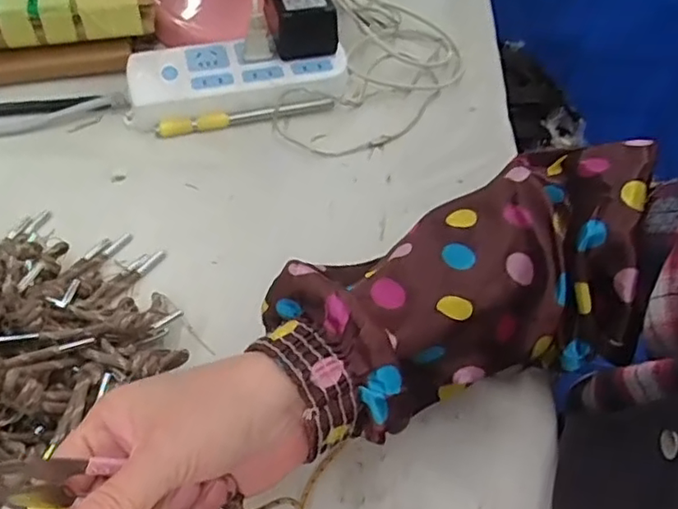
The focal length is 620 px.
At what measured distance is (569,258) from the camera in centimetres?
32.0

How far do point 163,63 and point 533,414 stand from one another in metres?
0.40

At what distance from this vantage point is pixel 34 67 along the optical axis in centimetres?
53.0

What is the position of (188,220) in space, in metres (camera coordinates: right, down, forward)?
(-0.110, -0.025, 0.450)

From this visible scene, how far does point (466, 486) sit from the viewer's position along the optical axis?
33.6 cm

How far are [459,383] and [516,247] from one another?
0.252 feet

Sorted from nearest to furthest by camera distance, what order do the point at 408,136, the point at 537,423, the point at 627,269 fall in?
1. the point at 627,269
2. the point at 537,423
3. the point at 408,136

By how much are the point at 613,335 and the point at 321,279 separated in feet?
0.53

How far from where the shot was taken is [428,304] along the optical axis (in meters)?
0.30

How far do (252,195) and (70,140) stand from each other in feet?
0.53

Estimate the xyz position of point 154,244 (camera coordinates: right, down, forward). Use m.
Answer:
(-0.131, -0.007, 0.435)

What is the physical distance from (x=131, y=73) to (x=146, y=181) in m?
0.11

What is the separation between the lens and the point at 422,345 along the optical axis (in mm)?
289

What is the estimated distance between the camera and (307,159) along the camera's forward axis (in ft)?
1.61

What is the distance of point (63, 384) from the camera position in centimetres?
33.5

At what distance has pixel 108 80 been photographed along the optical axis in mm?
536

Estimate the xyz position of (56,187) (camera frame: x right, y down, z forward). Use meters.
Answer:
(-0.219, -0.052, 0.474)

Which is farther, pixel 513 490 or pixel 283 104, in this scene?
pixel 283 104

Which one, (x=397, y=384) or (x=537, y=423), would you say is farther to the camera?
(x=537, y=423)

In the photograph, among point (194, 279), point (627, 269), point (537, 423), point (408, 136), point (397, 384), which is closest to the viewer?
point (397, 384)

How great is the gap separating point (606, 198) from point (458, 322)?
0.10 metres

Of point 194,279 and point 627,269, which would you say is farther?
point 194,279

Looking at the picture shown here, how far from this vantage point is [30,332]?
335 millimetres
